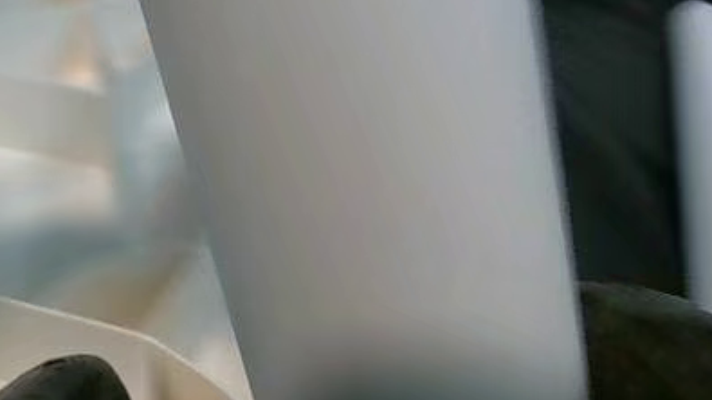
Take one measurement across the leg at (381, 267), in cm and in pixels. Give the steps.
Real size ≈ 3.5 cm
Endpoints: (224, 292), (569, 238)
Apparent size = √((569 − 224)² + (292 − 238)²) = 349 px
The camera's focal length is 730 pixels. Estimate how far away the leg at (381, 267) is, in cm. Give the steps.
Depth = focal length × real size / apparent size = 730 × 3.5 / 349 = 7.3 cm
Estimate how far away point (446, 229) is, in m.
0.07
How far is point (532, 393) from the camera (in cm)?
7.1
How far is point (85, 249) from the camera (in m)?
0.24
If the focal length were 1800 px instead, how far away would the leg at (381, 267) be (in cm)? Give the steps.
Depth = focal length × real size / apparent size = 1800 × 3.5 / 349 = 18.1 cm
